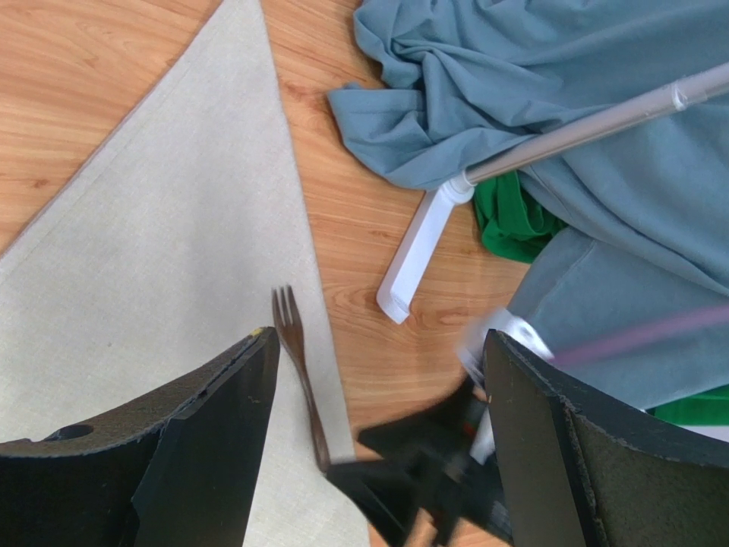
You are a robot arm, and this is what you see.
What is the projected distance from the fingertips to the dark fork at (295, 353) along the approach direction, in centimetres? 14.4 cm
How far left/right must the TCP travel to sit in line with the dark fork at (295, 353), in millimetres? Left: 77 mm
